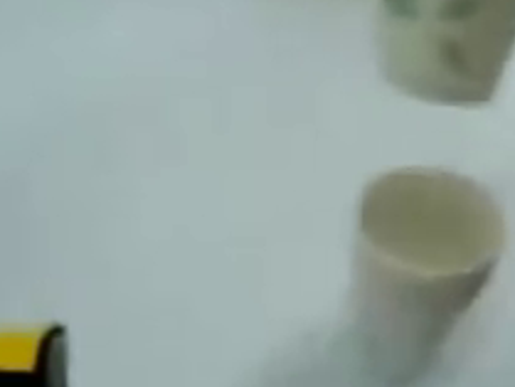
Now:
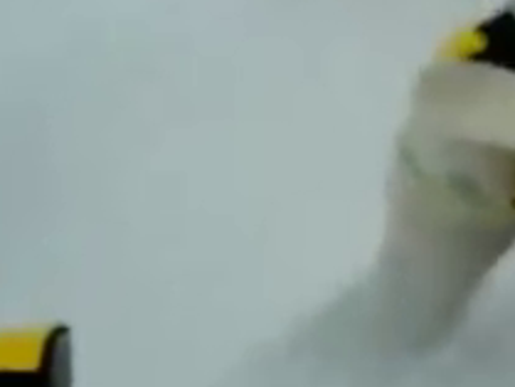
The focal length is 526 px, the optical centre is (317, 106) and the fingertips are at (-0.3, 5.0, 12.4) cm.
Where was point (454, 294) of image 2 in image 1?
[443, 316]
